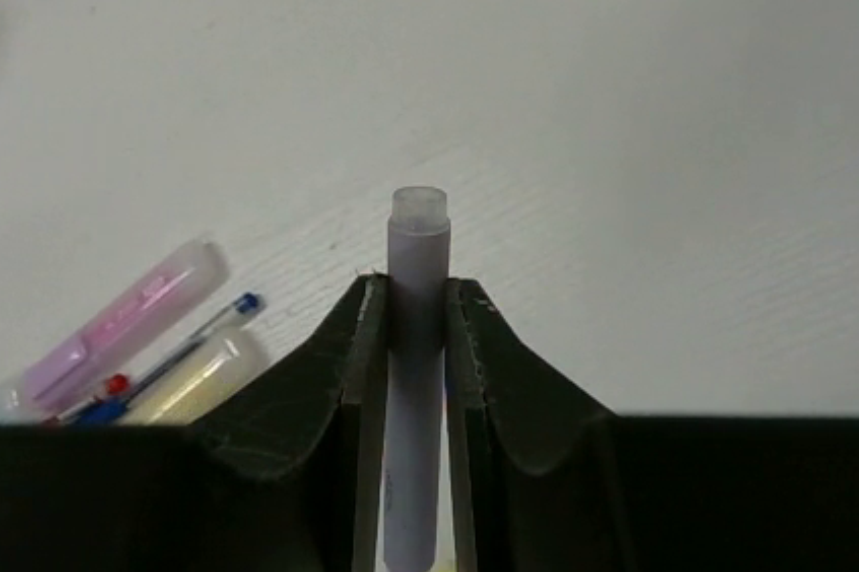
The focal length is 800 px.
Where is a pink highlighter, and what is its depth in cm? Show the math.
Position in the image: (189, 274)
Edge pixels: (79, 331), (110, 374)
Span in the image = √((110 - 79)² + (374 - 331)²) = 53 px
Real span ≈ 2.5 cm
Depth = focal length · real span / span in the image = 800 · 2.5 / 53 = 37.7 cm
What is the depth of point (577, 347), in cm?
30.9
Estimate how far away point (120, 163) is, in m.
0.415
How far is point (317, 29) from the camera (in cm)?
38.8
